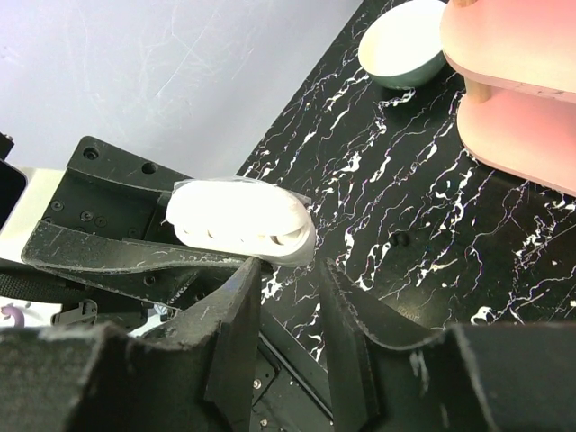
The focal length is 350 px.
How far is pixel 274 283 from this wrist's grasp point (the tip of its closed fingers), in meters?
0.47

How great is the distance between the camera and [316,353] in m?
0.52

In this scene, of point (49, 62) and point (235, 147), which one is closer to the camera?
point (49, 62)

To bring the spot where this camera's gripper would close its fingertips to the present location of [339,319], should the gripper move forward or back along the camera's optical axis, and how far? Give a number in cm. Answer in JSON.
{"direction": "back", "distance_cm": 6.1}

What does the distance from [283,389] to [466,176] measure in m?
0.41

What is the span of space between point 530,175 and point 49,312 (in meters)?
0.55

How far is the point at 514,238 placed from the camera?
445mm

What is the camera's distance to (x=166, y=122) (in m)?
0.67

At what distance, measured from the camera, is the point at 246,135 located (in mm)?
787

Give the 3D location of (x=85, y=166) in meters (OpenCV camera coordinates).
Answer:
(-0.110, -0.028, 0.187)

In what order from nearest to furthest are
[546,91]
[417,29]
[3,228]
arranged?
[3,228] → [546,91] → [417,29]

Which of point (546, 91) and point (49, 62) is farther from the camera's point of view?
point (49, 62)

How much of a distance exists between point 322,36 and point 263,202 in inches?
30.10

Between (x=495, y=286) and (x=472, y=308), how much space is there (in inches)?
1.51

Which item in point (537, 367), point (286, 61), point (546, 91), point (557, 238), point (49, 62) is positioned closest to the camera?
point (537, 367)

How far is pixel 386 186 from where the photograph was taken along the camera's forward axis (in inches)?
22.29

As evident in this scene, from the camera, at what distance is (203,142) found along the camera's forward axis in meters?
0.73

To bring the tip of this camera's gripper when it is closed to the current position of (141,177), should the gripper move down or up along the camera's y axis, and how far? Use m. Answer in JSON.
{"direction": "up", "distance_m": 0.042}

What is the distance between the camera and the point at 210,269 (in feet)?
0.54

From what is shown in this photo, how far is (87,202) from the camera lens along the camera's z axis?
194 millimetres

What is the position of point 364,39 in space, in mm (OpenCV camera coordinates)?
(126, -315, 610)

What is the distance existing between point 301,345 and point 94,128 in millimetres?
495

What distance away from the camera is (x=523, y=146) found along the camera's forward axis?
45.3cm

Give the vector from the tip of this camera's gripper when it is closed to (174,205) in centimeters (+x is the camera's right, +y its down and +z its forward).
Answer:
(-5.1, -2.6, 1.0)

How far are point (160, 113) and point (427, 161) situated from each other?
1.562 ft

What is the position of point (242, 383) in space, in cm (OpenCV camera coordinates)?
(-1.4, 4.6, 9.9)

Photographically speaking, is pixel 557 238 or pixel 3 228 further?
pixel 557 238
